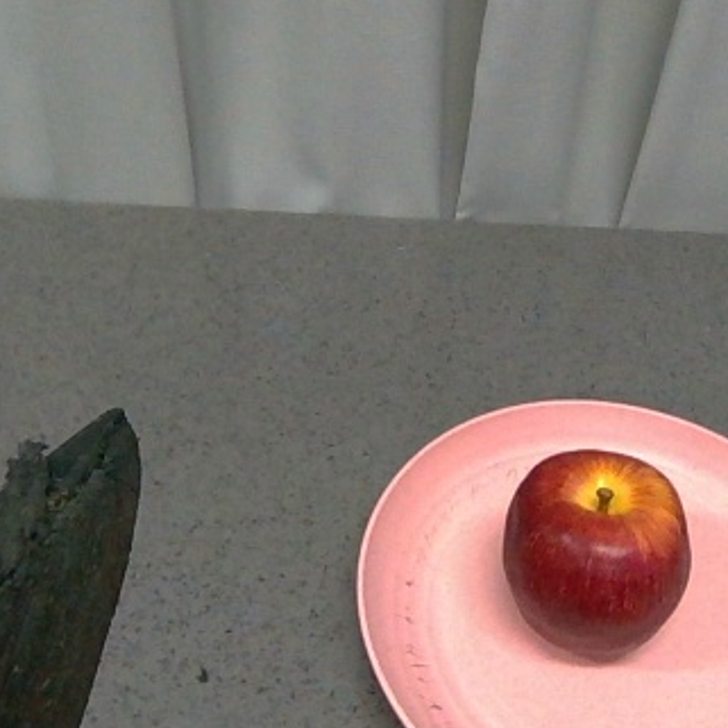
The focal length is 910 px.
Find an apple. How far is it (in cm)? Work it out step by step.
Pixel: (597, 545)
Edge pixels: (597, 450), (597, 658)
Size in the image = 658 − 450 = 208 px
Real size ≈ 8.3 cm
Depth = focal length × real size / size in the image = 910 × 8.3 / 208 = 36.3 cm
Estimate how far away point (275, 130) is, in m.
0.670
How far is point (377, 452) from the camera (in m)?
0.489
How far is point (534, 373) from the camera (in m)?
0.552
